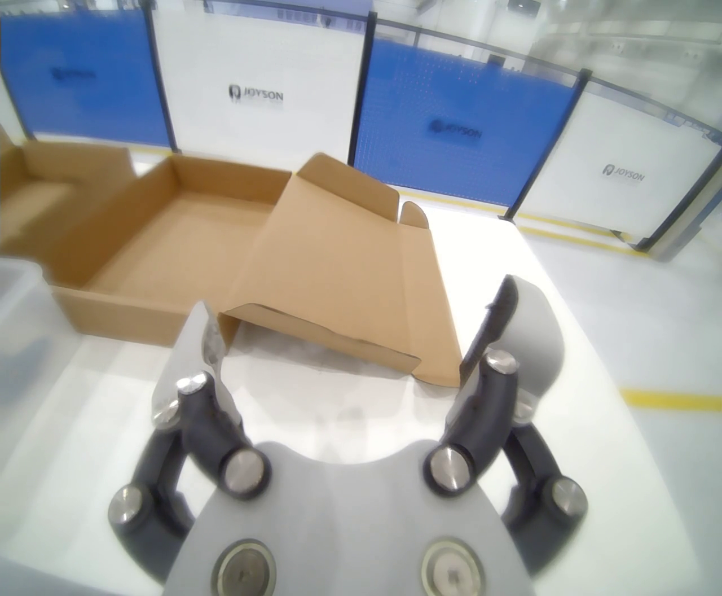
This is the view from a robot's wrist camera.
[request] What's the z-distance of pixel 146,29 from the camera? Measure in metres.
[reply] 1.685 metres
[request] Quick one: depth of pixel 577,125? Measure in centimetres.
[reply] 193.0 centimetres
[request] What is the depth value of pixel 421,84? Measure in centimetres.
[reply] 182.3 centimetres
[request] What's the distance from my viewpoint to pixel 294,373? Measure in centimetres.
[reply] 28.4 centimetres
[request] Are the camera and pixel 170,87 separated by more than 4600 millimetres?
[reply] No
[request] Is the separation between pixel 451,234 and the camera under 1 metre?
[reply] Yes
